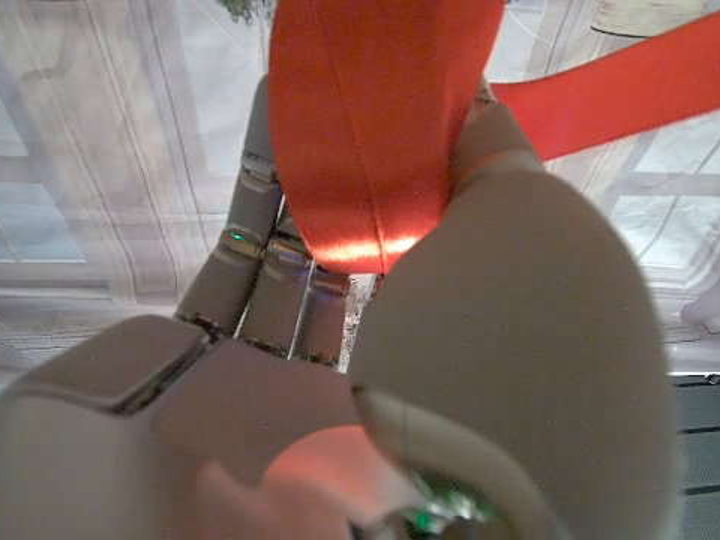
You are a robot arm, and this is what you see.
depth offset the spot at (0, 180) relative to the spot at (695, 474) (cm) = -97.1
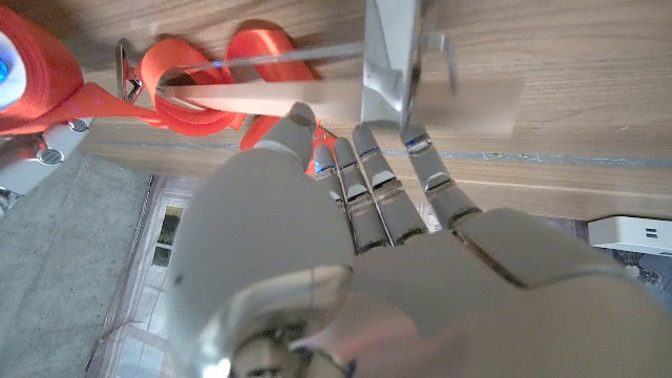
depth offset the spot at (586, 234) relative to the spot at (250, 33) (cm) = 29.1
